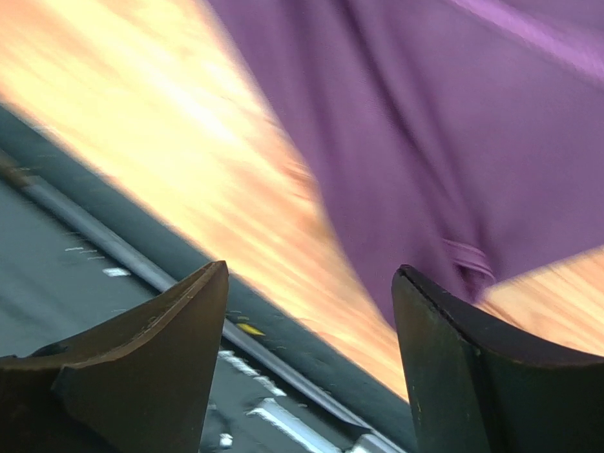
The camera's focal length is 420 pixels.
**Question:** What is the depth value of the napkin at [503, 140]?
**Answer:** Around 7 in

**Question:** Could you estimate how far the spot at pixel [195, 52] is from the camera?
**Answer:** Around 7 in

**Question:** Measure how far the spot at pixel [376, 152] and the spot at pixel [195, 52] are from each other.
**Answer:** Around 4 in

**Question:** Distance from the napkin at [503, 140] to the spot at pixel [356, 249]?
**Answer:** Around 3 in

